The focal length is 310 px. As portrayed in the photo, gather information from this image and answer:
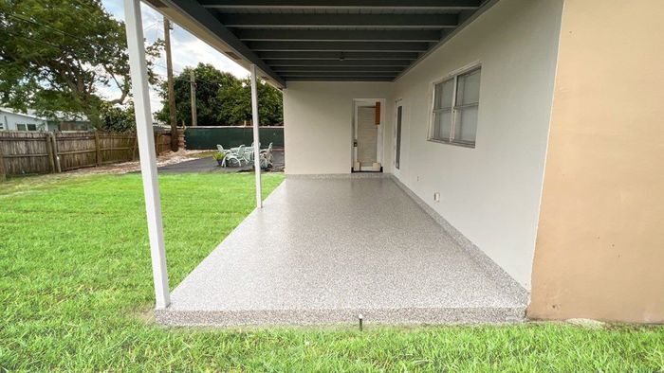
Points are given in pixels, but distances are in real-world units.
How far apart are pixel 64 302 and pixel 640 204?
14.2 ft

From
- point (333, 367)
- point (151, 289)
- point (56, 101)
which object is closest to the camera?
point (333, 367)

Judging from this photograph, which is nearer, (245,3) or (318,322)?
(318,322)

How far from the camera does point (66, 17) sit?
12.3 metres

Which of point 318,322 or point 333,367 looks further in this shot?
point 318,322

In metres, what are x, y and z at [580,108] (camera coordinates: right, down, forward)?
(1.62, -0.51, 2.05)

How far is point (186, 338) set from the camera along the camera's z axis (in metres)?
2.13

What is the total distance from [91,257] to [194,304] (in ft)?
5.99

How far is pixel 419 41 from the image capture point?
12.8 feet

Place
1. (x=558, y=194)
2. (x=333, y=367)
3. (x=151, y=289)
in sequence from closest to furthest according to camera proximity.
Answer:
(x=333, y=367)
(x=558, y=194)
(x=151, y=289)

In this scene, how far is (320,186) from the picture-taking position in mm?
7258

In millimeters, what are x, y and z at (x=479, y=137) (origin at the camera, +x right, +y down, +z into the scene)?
(1519, -503, 3240)

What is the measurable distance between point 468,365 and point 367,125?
750cm

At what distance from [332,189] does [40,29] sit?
44.7 ft

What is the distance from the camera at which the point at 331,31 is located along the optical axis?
12.4ft

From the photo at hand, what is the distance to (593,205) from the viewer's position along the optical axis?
2170 mm

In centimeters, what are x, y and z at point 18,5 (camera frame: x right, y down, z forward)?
(-1133, -657, 1138)

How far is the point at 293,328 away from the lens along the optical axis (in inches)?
88.2

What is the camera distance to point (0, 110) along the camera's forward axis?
1447 cm

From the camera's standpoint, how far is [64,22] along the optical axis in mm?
12305

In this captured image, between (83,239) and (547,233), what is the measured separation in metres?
4.93

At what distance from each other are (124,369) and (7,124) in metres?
22.3

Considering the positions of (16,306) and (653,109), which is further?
(16,306)
